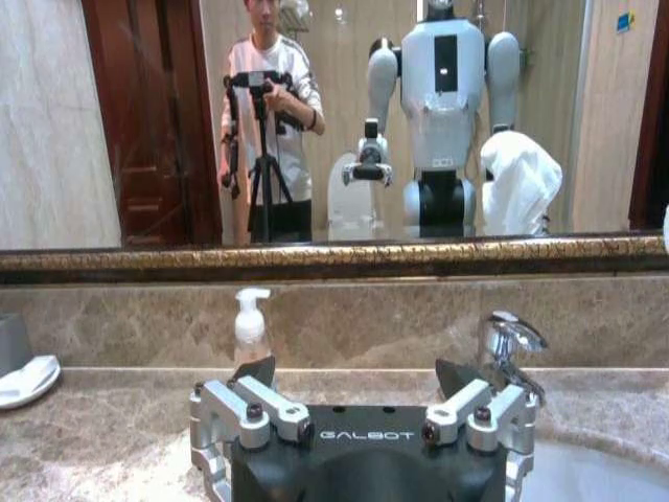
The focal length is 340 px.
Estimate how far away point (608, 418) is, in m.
0.485
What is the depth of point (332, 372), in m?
0.610
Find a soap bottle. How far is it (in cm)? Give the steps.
Location: (252, 344)
Opposite edges: (235, 327), (264, 327)
Apparent size = 264 - 235 = 29 px
Real size ≈ 4.2 cm
Distance from the camera = focal length · real size / apparent size = 340 · 4.2 / 29 = 49.2 cm
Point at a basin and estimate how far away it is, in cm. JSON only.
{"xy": [570, 473], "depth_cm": 42.6}
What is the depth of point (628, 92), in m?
1.656
